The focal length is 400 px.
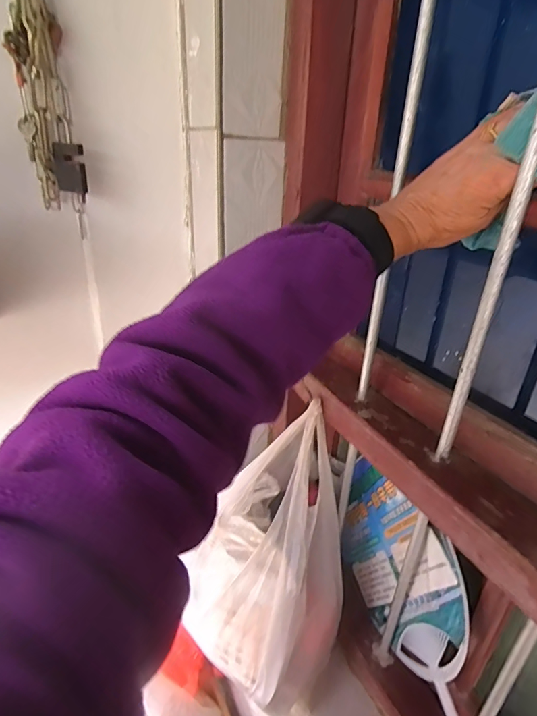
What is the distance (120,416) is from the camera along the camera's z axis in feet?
0.635

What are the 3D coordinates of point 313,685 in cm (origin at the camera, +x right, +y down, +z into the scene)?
(6.2, 45.1, 57.4)

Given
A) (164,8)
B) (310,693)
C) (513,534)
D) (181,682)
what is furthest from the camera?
(181,682)

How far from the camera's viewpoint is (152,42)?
1.582 ft

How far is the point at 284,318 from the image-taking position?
0.250 metres

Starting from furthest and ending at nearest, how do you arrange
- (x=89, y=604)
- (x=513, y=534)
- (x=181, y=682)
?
(x=181, y=682)
(x=513, y=534)
(x=89, y=604)

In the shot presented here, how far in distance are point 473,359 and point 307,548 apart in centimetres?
30.5

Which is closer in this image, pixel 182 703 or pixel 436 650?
pixel 436 650

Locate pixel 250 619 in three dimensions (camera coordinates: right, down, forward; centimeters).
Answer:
(-2.2, 31.9, 50.5)

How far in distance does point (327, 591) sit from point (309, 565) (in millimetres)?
54

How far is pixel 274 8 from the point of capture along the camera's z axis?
0.423 meters

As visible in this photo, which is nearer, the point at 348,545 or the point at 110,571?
the point at 110,571

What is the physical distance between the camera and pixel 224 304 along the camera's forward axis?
236mm

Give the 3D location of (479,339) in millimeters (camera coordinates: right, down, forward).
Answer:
(185, -17, 351)

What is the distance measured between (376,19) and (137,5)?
0.919 ft

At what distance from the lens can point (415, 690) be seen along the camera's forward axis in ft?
1.743

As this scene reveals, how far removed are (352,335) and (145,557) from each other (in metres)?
0.459

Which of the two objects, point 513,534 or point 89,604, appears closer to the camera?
point 89,604

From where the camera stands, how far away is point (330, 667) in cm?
58.3

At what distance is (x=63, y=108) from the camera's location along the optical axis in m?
0.462

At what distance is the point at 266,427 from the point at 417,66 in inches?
20.99

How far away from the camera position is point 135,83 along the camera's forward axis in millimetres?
495

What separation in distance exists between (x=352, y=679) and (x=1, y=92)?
3.039 ft
